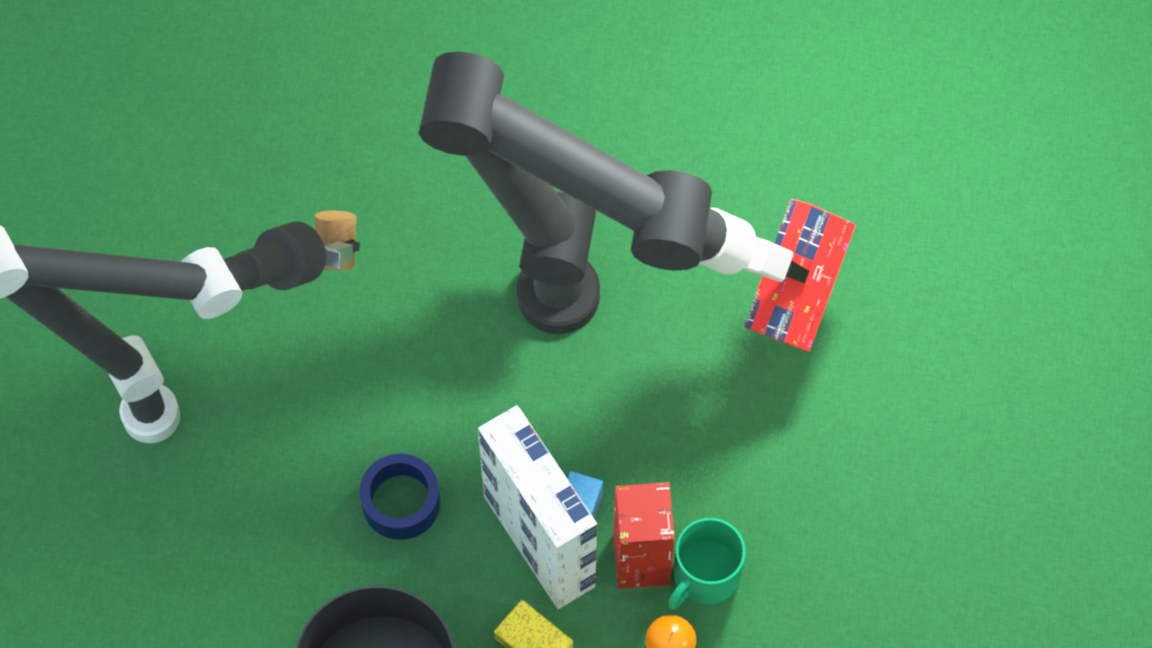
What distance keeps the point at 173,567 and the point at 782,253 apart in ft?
2.914

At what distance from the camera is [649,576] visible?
331.4 cm

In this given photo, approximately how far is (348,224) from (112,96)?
0.556 metres

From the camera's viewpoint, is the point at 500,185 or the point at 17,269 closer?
the point at 17,269

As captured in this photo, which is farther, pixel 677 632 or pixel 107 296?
pixel 107 296

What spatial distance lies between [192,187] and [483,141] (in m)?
0.696

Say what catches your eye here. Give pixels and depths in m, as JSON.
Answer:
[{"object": "box", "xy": [538, 506], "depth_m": 3.130}]

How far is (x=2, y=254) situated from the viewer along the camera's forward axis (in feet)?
9.355

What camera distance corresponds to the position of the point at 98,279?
2949mm

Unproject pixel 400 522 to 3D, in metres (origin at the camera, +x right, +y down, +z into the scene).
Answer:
(-0.226, 0.255, 3.336)

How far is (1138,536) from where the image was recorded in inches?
133.09

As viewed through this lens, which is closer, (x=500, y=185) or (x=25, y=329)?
(x=500, y=185)

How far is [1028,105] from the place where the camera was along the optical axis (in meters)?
3.633

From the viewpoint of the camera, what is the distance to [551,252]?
10.798ft

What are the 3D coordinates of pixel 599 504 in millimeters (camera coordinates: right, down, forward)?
(31, 236, 3394)

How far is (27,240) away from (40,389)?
222 mm

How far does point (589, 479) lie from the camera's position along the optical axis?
10.986 ft

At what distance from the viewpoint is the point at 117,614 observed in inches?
131.36
